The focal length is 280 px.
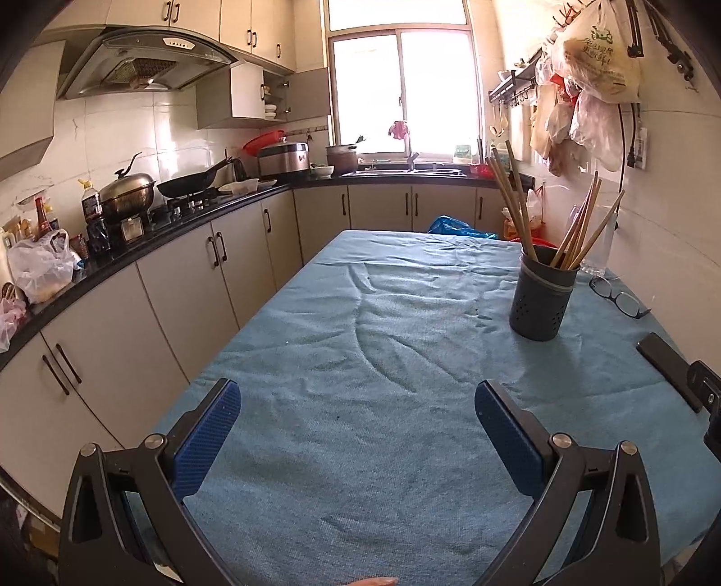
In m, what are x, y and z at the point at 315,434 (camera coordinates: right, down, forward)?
(-0.036, 0.112, 0.211)

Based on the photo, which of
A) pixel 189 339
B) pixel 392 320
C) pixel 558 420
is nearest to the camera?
pixel 558 420

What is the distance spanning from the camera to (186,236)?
85.3 centimetres

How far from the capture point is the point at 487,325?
33.3cm

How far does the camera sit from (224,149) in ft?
5.180

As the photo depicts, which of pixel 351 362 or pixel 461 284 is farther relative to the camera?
pixel 461 284

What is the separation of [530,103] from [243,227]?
1.654 metres

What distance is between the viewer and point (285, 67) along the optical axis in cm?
145.1

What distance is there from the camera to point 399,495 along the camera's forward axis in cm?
16.0

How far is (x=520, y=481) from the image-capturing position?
6.2 cm

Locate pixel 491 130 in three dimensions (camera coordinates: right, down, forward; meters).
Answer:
(0.909, -1.167, 1.481)

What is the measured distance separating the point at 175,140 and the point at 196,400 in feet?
5.372

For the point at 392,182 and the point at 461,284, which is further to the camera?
the point at 392,182

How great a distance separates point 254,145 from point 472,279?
1.883m

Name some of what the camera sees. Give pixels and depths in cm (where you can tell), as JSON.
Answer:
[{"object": "wrinkled blue cloth", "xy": [360, 360], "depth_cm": 29.2}, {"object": "flat black smartphone", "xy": [662, 360]}]

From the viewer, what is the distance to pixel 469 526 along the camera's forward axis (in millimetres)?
129

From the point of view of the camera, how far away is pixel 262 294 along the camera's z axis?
4.626ft

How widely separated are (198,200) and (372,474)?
4.707 feet
